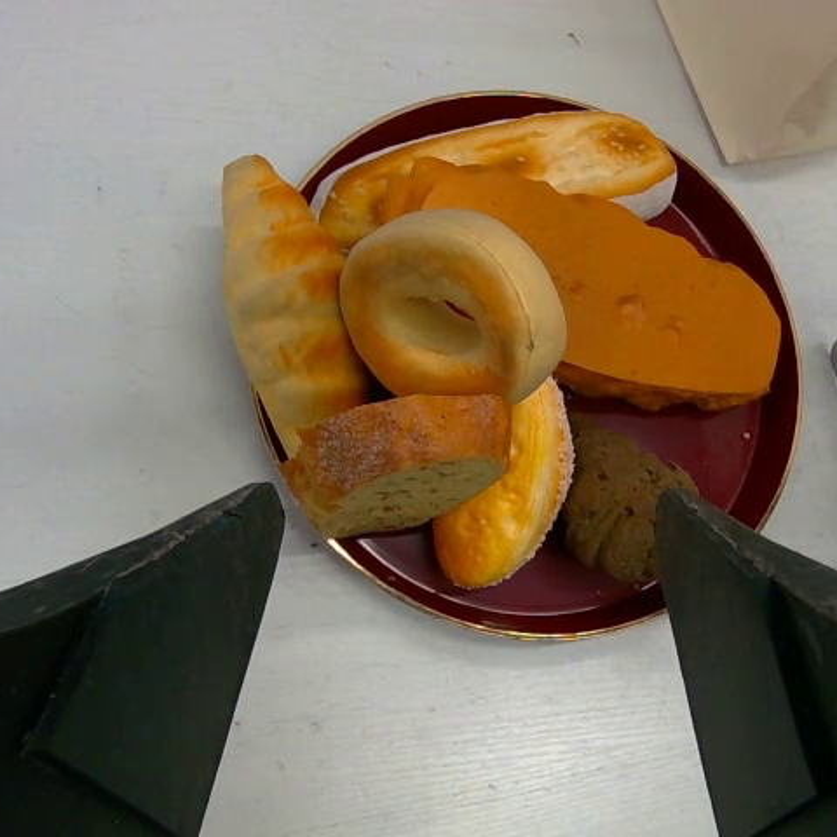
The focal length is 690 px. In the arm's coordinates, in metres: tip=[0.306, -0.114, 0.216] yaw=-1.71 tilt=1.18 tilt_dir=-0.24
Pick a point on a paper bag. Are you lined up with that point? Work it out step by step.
Paper bag: at (794, 77)
Going straight down, the gripper lands at: (382, 566)
Gap right in the image ≈ 0.212 m
Gap up in the image ≈ 0.274 m
Image right, in the arm's axes = (cos(yaw), sin(yaw)) = (cos(-1.71), sin(-1.71)) = (-0.139, -0.990)
Image up, in the arm's axes = (-sin(yaw), cos(yaw)) = (0.990, -0.139)
Move = gap right × image right + gap up × image up = 0.212 × (-0.139, -0.990) + 0.274 × (0.990, -0.139) = (0.242, -0.248) m
New position = tip + move = (0.306, -0.114) + (0.242, -0.248) = (0.548, -0.362) m
Distance to move = √(0.242² + (-0.248)²) = 0.347 m
Lined up (within 0.02 m)? 0.347 ≥ 0.02, so no
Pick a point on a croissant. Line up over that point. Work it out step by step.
Croissant: at (283, 262)
Going straight down, the gripper lands at: (382, 566)
Gap right in the image ≈ -0.054 m
Gap up in the image ≈ 0.116 m
Image right, in the arm's axes = (cos(yaw), sin(yaw)) = (cos(-1.71), sin(-1.71)) = (-0.139, -0.990)
Image up, in the arm's axes = (-sin(yaw), cos(yaw)) = (0.990, -0.139)
Move = gap right × image right + gap up × image up = -0.054 × (-0.139, -0.990) + 0.116 × (0.990, -0.139) = (0.122, 0.037) m
New position = tip + move = (0.306, -0.114) + (0.122, 0.037) = (0.428, -0.077) m
Distance to move = √(0.122² + 0.037²) = 0.127 m
Lined up already (within 0.02 m)? 0.127 ≥ 0.02, so no
